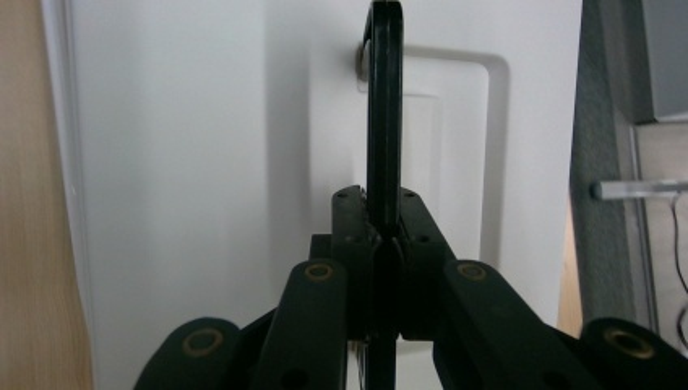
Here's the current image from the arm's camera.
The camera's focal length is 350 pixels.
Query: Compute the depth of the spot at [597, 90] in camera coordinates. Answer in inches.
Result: The camera is 56.1 in from the spot at [597, 90].
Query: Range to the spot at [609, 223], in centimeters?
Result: 140.9 cm from the camera.
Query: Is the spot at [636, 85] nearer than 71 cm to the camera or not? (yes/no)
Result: No
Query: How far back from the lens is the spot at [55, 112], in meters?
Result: Close to 0.251 m.
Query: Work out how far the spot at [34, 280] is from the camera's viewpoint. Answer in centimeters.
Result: 24.4 cm or so.
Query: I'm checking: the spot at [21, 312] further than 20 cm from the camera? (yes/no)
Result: Yes
